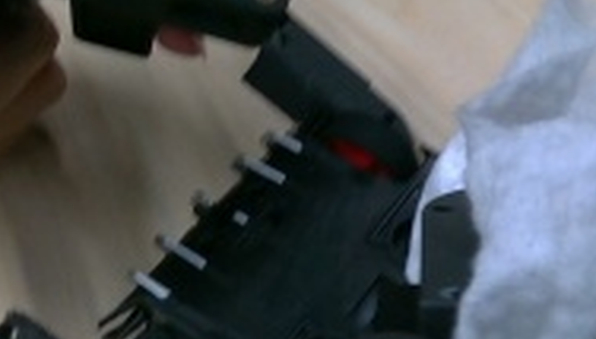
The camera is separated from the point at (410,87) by 19.6 centimetres.
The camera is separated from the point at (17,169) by 22.4 centimetres.
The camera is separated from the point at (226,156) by 20.1 centimetres.
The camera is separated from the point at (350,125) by 15.0 centimetres.
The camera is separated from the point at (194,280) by 12.9 centimetres.
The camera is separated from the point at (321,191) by 12.7 centimetres.
